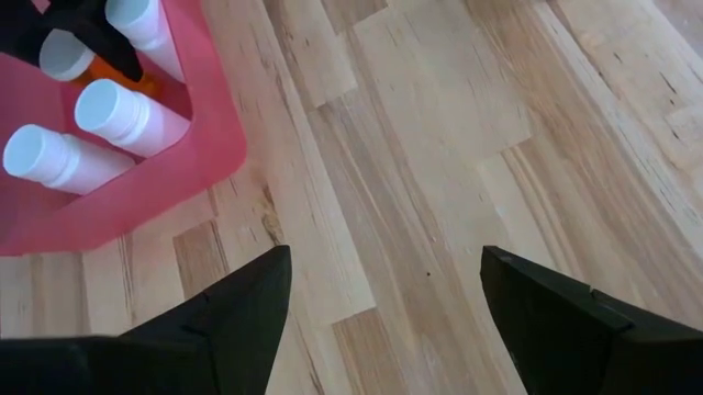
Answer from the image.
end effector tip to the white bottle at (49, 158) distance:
25 centimeters.
